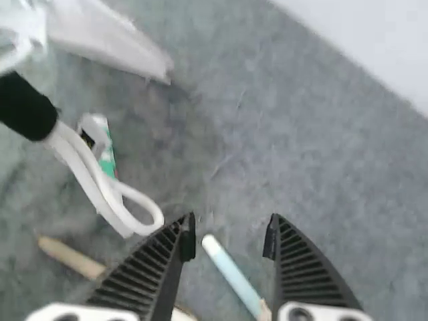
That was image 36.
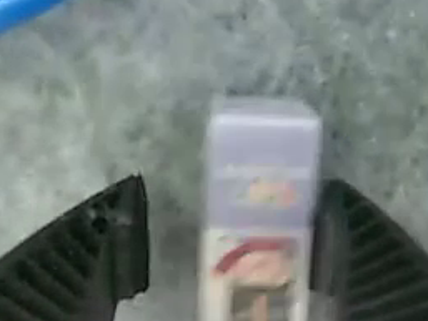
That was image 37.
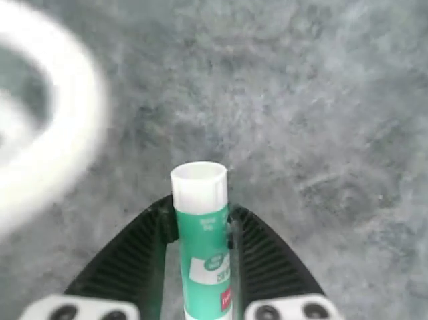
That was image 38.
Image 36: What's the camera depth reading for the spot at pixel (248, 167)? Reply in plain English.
The depth of the spot at pixel (248, 167) is 27.7cm.
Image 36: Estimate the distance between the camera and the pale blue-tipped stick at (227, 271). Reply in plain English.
The z-distance from the camera to the pale blue-tipped stick at (227, 271) is 23.7cm.
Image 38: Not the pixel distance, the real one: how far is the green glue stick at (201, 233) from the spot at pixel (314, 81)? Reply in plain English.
Between the green glue stick at (201, 233) and the spot at pixel (314, 81), the distance is 7.4cm.
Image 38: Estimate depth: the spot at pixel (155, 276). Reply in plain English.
The spot at pixel (155, 276) has a depth from the camera of 9.4cm.
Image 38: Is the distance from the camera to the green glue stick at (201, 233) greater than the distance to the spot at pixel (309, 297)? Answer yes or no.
yes
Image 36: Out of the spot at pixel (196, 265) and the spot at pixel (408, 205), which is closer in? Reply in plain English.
The spot at pixel (196, 265) and the spot at pixel (408, 205) differ in depth, and the closer of them is the spot at pixel (196, 265).
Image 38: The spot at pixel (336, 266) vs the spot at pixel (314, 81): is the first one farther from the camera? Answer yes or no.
yes
